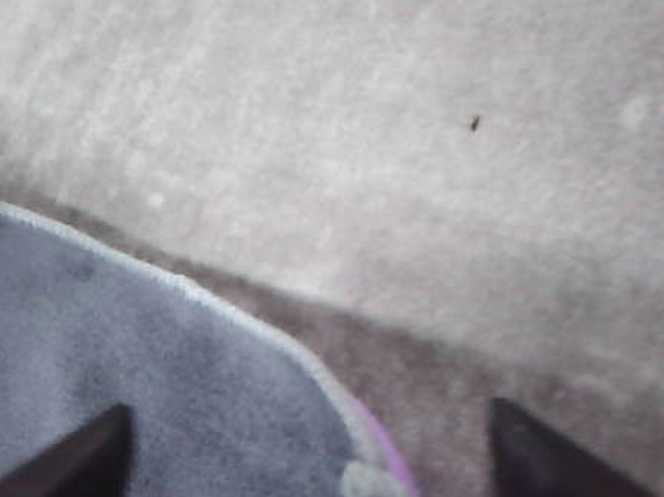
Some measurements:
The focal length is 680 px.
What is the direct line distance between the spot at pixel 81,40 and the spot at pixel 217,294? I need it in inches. Approx. 6.1 inches.
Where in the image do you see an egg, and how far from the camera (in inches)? I can't tell, because I don't see any egg.
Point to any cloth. 115,353
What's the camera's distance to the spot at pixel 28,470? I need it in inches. Approx. 3.7 inches.
